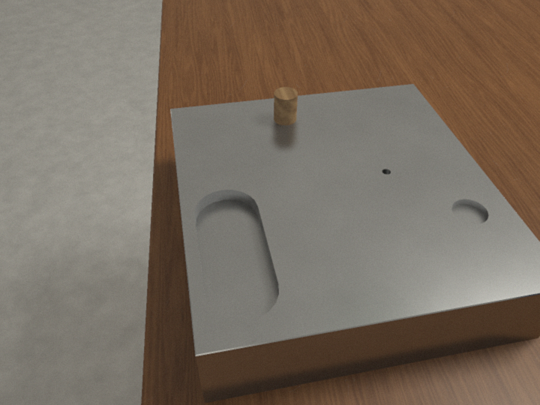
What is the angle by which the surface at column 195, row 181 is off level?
0°

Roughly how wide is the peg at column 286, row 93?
2 cm

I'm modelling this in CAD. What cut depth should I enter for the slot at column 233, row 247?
1 cm

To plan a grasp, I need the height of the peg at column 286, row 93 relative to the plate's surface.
2 cm

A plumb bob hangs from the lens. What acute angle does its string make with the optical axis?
46°

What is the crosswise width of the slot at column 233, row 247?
4 cm

